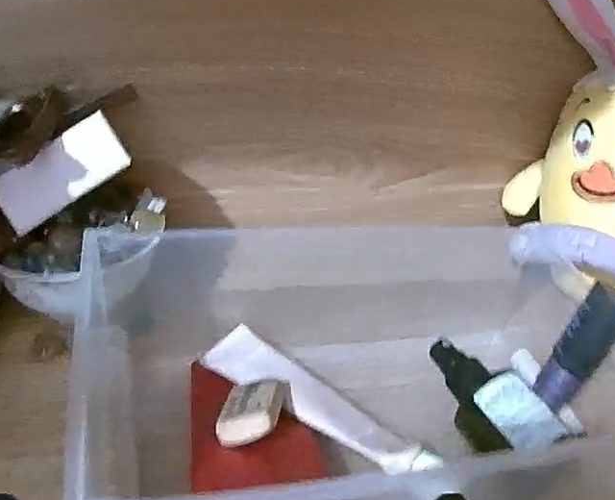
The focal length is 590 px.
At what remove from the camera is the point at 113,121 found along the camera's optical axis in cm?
35.8

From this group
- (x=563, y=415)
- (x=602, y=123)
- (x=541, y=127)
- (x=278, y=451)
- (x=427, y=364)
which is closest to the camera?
(x=278, y=451)

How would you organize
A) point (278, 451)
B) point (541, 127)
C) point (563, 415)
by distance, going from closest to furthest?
point (278, 451) < point (563, 415) < point (541, 127)

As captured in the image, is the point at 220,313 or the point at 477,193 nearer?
the point at 220,313

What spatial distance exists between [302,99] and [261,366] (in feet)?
0.626

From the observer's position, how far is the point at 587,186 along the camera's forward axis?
0.376 meters

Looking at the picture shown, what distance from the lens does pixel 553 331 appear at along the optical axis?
32.8 cm

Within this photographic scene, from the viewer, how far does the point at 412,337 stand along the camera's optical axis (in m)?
0.359

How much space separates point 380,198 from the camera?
1.474 feet

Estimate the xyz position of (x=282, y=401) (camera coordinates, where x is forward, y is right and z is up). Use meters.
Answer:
(0.262, -0.011, -0.069)

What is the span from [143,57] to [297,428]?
0.789 ft

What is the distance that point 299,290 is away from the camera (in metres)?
0.318

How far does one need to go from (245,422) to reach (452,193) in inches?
11.72

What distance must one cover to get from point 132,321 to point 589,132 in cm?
32.7

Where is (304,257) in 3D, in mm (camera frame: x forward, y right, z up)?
(308, -2, -4)

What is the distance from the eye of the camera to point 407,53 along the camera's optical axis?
39.8 centimetres

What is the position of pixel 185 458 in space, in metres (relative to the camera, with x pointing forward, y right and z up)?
(0.256, -0.055, -0.096)

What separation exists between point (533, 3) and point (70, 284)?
380 millimetres

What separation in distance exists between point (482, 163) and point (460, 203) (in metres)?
0.038

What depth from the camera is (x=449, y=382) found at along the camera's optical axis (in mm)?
292

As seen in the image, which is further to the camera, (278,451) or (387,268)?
(387,268)

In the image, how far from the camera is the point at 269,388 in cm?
26.2
